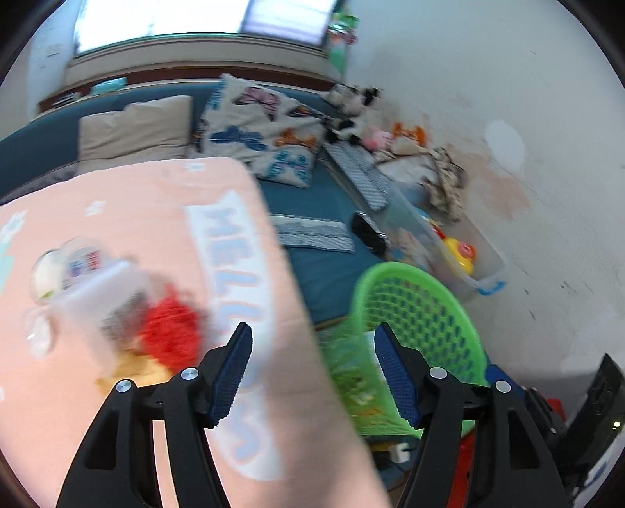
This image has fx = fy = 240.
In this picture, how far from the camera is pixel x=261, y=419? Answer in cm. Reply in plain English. From where the picture was taken, pixel x=261, y=419 is about 19.2 cm away.
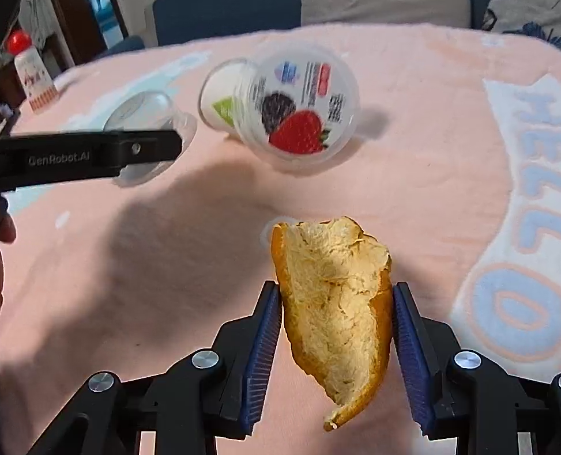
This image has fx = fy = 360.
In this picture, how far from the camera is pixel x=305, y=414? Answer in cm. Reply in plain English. From where the picture was taken, pixel x=305, y=414 is about 14.1 cm away.
